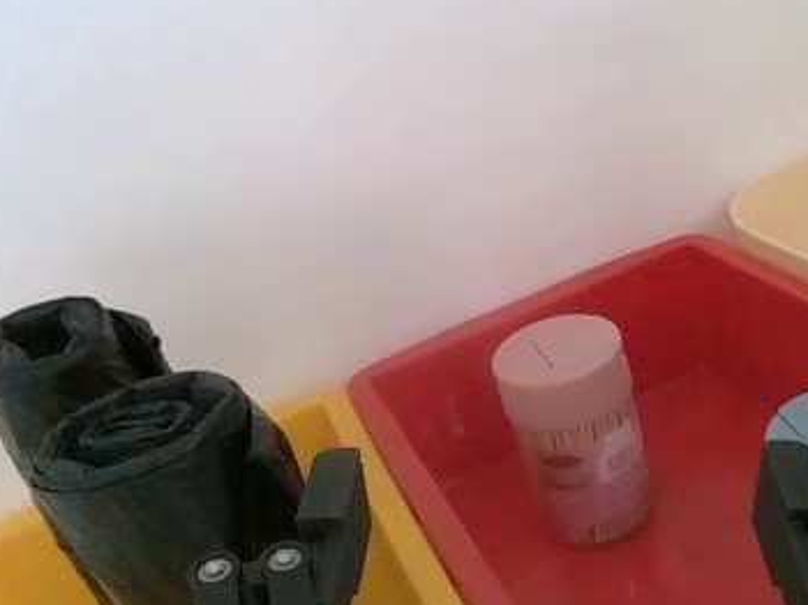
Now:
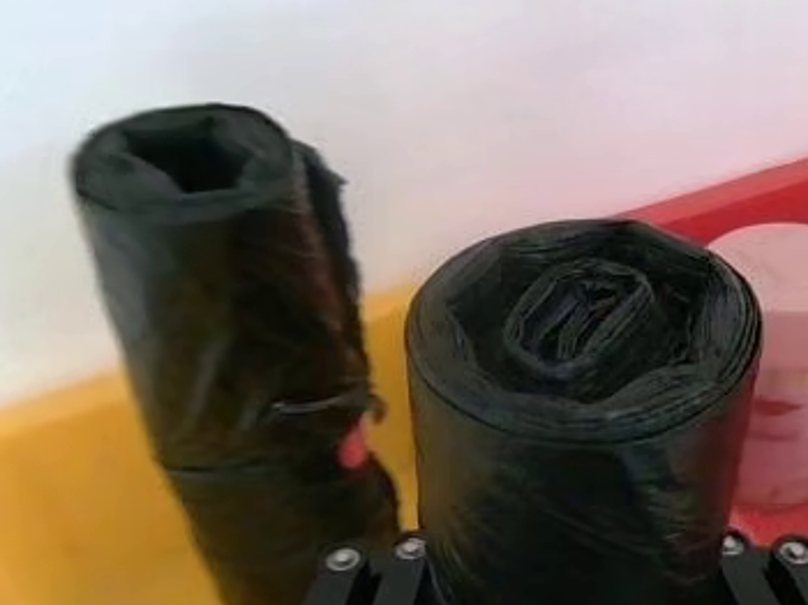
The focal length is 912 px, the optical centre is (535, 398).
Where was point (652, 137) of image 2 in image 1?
[473, 260]
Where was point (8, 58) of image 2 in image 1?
out of view
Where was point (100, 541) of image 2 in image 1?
out of view
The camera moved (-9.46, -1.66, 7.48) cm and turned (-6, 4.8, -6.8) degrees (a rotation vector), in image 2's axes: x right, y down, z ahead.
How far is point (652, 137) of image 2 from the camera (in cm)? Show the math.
Match in image 1: (473, 260)
Lens distortion: small
Corrected for the turn = (473, 260) rotated by (6, -4.8, 6.8) degrees = (417, 148)
Shift in x = 417 - 652 = -235 px
Pixels from centre = 417 - 535 = -118 px
Depth = (focal length × move right - pixels from centre × move ahead) / shift = (912 × (-9.46) - (-118) × 7.48) / (-235) = (-8627.52 - (-882.64)) / (-235) = -7744.88 / (-235) = 33.0 cm
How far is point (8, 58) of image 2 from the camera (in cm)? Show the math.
Match in image 1: out of view, so can't triangulate
Depth by eye ≈ 21.6 cm
